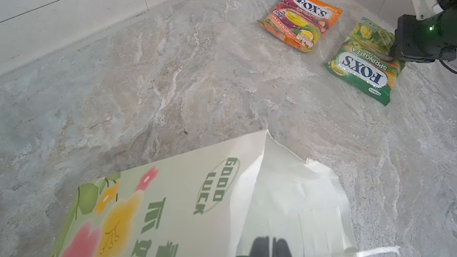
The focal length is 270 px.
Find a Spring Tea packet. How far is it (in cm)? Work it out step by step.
Pixel: (362, 63)
Edges: (343, 42), (397, 75)
Size in pixels = sqrt((397 - 343)**2 + (75 - 42)**2) = 63 px
Physical size ~ 11.9 cm
Depth = focal length * physical size / size in pixels = 270 * 11.9 / 63 = 51.0 cm
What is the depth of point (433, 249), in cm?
37.9
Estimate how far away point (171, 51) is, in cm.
53.1
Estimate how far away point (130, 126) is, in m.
0.437
